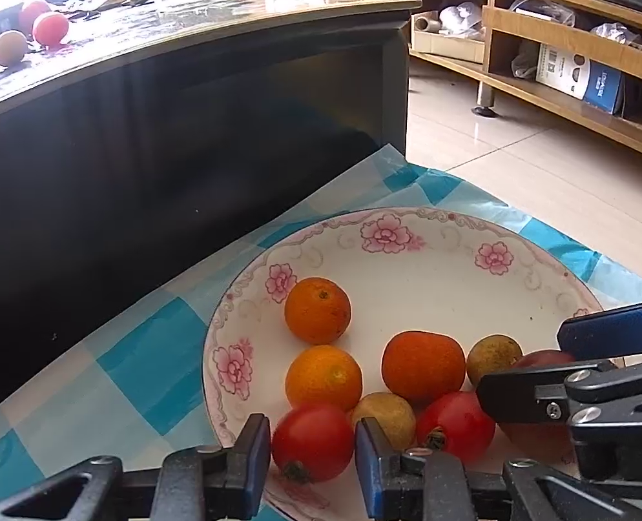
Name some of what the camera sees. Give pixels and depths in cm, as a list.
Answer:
- flowered plate (438, 248): 25.5 cm
- red tomato (312, 442): 14.0 cm

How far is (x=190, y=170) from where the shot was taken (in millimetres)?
249

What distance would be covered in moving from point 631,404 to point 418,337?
108 millimetres

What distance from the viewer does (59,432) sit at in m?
0.194

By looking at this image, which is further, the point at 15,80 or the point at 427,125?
the point at 427,125

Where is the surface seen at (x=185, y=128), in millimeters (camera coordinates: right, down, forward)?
(-69, -69, 234)

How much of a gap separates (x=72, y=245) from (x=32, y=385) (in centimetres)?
7.6

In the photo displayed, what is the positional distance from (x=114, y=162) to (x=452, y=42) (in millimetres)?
1218

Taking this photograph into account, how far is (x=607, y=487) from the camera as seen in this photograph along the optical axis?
8.7cm

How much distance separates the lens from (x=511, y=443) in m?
0.169

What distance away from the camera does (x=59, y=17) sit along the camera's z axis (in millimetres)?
288

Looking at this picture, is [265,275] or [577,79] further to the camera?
[577,79]

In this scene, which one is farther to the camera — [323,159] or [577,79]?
[577,79]

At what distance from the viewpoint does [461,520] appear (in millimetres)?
70

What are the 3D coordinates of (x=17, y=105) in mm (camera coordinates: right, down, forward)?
(-128, -70, 169)

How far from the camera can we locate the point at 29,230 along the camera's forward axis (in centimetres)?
19.8

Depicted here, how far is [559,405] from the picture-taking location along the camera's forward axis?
12.3 cm

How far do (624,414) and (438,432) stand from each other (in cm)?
8.5
